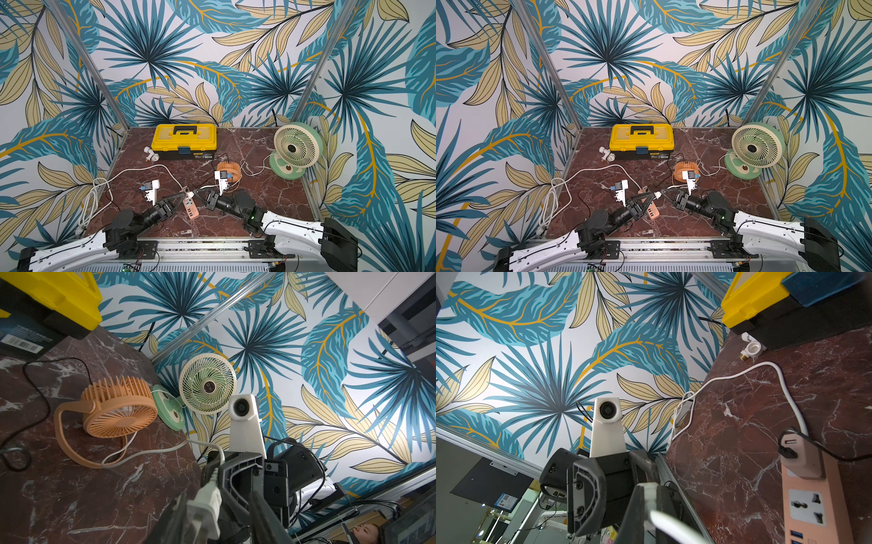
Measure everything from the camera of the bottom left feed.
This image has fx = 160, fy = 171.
From where the picture was taken, the white plug at [207, 508] is about 94 millimeters away.
Along the viewing axis, the spot at [183, 280] lies beyond the spot at [117, 420] by 351 millimeters.
The spot at [252, 317] is at a depth of 826 millimeters.
Between the spot at [56, 340] and the spot at [234, 347], the one lying at greater depth is the spot at [234, 347].
The camera sees the spot at [395, 442] at a depth of 611 millimeters.
